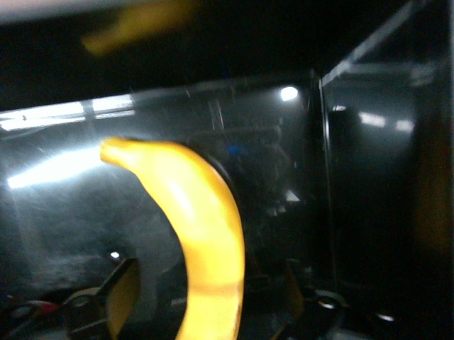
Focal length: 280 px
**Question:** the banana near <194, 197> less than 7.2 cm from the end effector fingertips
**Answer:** Yes.

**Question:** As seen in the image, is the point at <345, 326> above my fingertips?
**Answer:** No.

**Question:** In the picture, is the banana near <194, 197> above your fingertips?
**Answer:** Yes.

